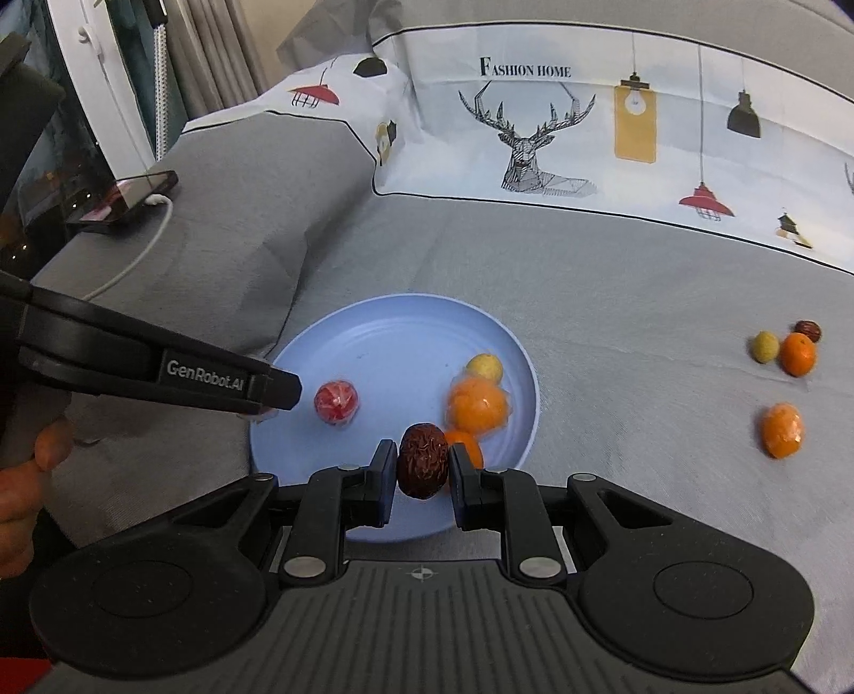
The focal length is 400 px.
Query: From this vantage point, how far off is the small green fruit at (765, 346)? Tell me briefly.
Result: Estimated at 246mm.
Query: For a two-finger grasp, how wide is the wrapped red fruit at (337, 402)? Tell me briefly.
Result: About 31mm across.
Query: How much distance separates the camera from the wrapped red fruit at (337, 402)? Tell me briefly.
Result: Approximately 265mm.
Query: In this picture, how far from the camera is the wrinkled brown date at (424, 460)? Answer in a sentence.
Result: That's 129mm.
